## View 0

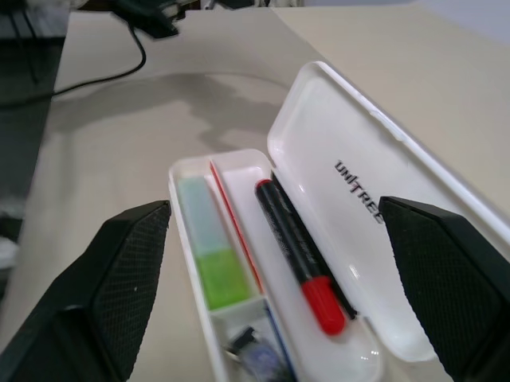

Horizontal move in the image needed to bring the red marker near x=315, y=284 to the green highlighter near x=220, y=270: left.
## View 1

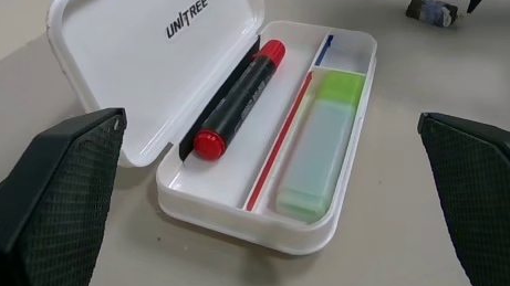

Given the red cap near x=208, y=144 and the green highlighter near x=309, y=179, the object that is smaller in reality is the red cap.
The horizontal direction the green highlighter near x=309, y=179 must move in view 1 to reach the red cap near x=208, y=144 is left.
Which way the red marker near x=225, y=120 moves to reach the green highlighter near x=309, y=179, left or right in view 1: right.
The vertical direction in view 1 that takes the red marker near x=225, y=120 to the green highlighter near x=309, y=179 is down.
